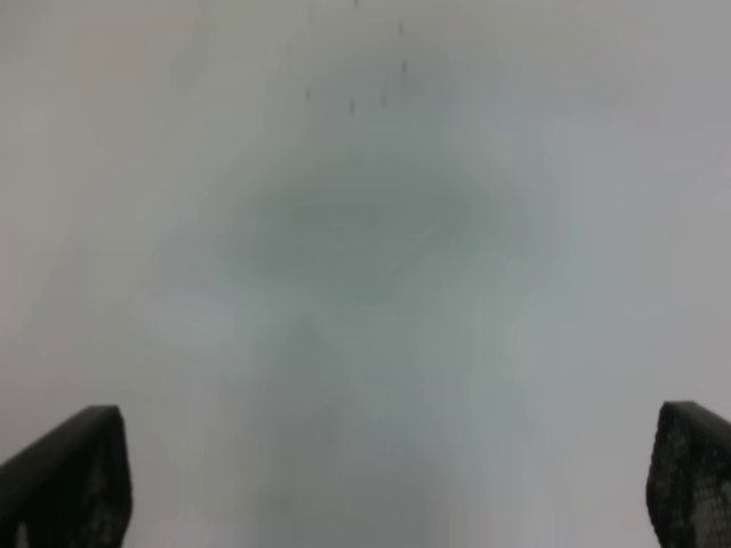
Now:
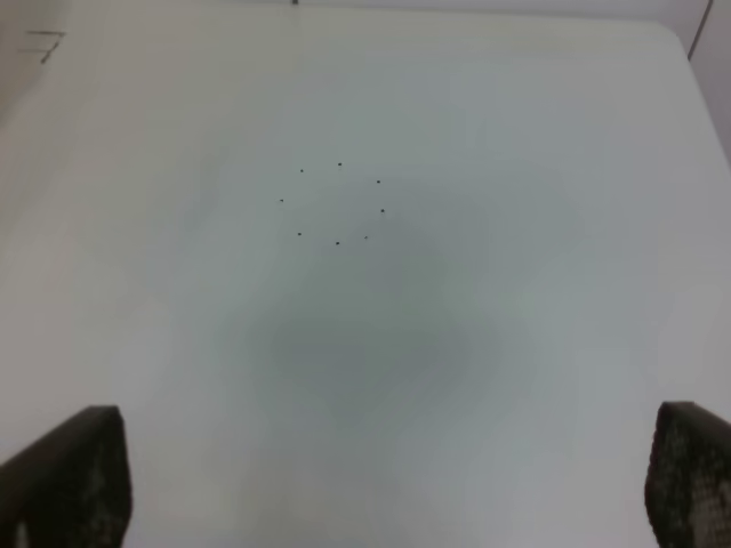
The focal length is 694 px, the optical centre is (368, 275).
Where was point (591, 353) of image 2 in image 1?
[625, 234]
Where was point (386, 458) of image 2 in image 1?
[395, 346]
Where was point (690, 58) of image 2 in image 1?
out of view
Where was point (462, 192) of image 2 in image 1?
[490, 37]
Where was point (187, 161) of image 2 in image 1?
out of view
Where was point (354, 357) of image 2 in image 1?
[362, 235]
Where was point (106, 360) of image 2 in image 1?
[89, 231]
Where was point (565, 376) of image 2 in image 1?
[595, 259]
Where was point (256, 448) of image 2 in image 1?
[255, 332]
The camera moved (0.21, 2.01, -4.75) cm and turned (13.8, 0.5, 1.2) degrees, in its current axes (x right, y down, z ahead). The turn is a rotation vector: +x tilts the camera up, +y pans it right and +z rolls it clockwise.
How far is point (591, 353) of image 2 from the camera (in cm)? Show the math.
Same point in image 1: (625, 234)
Lens distortion: small
Corrected for the turn = (625, 234) rotated by (-13.8, -0.5, -1.2) degrees = (623, 397)
Disparity in y = 397 - 353 = 44 px
Pixels from centre = 397 - 275 = 122 px
Depth = (focal length * move down - pixels from centre * move ahead) / disparity = (694 * 2.01 - 122 * (-4.75)) / 44 = (1394.94 - (-579.5)) / 44 = 1974.44 / 44 = 44.9 cm
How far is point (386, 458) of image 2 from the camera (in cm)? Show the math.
Same point in image 1: (395, 346)
Lens distortion: small
Corrected for the turn = (395, 346) rotated by (-13.8, -0.5, -1.2) degrees = (394, 522)
Disparity in y = 522 - 458 = 64 px
Pixels from centre = 522 - 275 = 247 px
Depth = (focal length * move down - pixels from centre * move ahead) / disparity = (694 * 2.01 - 247 * (-4.75)) / 64 = (1394.94 - (-1173.25)) / 64 = 2568.19 / 64 = 40.1 cm
